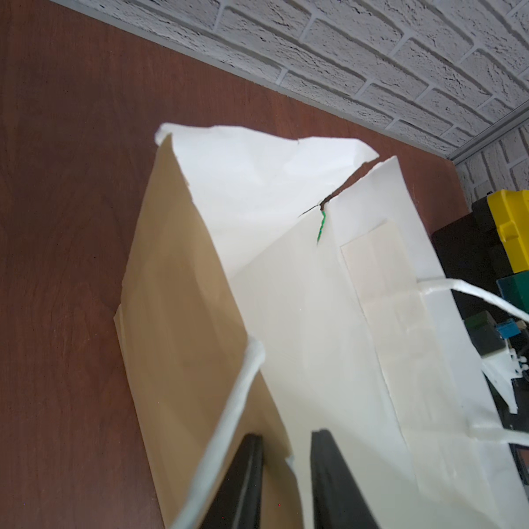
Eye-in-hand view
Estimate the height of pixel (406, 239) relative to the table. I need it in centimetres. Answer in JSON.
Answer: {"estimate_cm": 23}
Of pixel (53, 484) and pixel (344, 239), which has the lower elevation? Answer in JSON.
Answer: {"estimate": "pixel (53, 484)"}
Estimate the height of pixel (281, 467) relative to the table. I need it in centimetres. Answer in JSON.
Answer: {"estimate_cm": 26}
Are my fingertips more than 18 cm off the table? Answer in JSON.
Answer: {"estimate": true}
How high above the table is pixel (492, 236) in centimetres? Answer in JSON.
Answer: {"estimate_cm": 12}
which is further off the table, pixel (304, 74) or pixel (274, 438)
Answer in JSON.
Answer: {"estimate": "pixel (274, 438)"}
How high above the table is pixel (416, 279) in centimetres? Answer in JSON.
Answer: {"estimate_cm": 23}
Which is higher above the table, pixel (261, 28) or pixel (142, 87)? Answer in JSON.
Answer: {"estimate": "pixel (261, 28)"}
